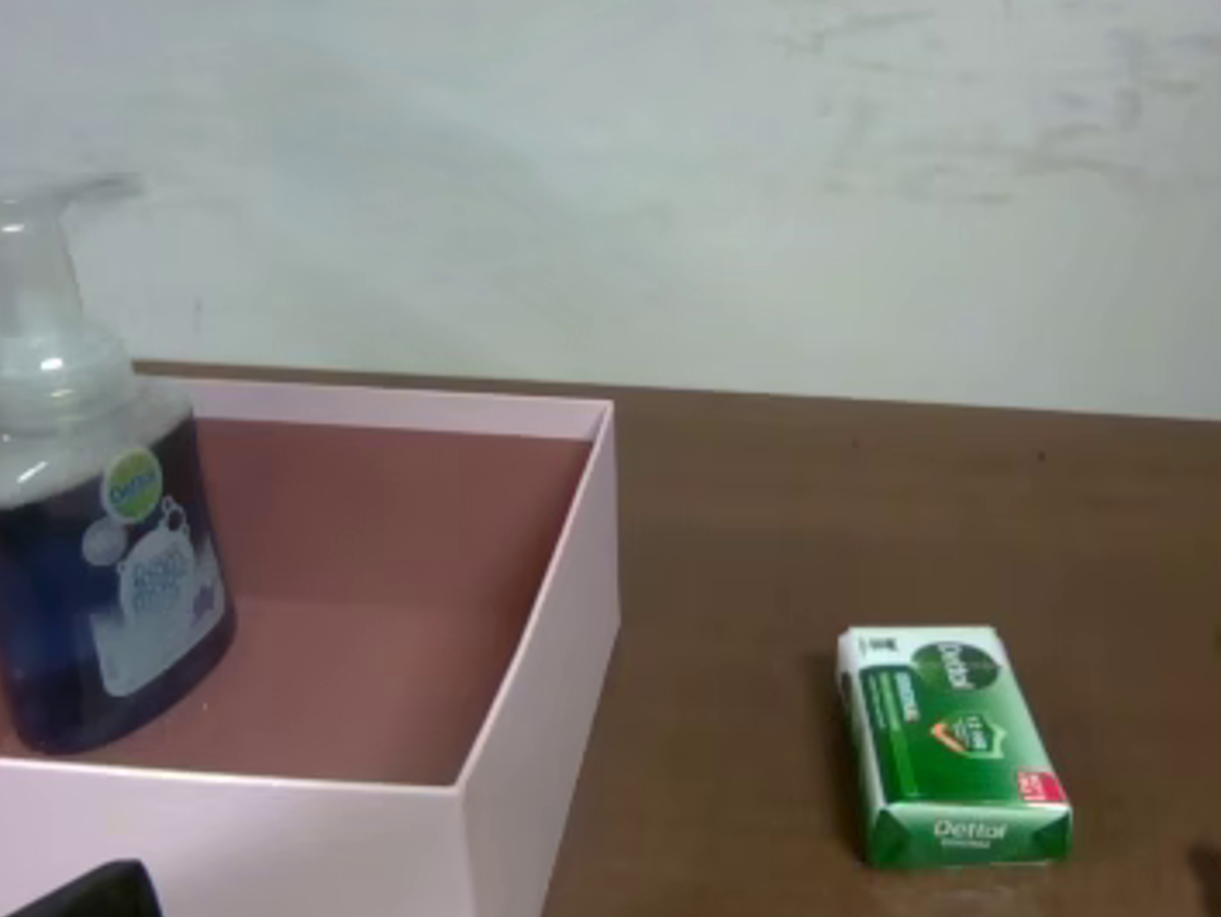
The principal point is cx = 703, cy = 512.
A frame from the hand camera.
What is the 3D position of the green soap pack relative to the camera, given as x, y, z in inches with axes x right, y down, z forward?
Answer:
(2.9, 3.1, 12.4)
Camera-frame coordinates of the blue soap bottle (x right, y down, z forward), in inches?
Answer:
(-7.2, -0.5, 12.6)
